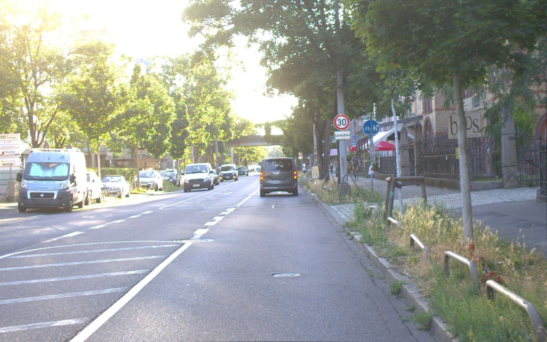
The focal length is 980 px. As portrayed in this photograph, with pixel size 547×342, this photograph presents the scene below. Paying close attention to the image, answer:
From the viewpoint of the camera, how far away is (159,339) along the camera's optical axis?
8.50 metres

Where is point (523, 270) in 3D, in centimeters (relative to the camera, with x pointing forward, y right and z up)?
(1131, 292, -118)

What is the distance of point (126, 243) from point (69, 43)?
52.1 meters

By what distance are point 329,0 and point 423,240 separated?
79.8 ft

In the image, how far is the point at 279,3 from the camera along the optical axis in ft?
123

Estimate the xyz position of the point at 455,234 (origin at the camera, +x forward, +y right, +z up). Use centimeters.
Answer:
(1431, 270, -97)

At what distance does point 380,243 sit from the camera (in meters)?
15.5

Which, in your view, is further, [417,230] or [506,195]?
[506,195]

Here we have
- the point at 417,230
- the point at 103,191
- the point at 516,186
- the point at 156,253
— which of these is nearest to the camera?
the point at 417,230

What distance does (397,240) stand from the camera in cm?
1558

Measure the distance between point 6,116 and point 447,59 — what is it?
182ft

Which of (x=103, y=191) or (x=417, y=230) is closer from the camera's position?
(x=417, y=230)

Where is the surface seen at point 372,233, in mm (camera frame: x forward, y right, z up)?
(17832, 1849, -1194)

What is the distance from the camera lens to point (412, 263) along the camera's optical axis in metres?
12.7

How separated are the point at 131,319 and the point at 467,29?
16.3ft

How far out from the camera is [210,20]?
3726cm

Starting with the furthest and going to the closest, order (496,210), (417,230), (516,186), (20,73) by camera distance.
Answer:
(20,73) > (516,186) > (496,210) > (417,230)

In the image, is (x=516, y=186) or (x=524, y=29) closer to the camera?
(x=524, y=29)

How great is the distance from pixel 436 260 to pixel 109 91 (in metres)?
40.0

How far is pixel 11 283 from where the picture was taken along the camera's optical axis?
12.8 m

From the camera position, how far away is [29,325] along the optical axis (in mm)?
9310

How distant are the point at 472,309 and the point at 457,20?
4.38 meters

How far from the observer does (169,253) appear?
16580mm
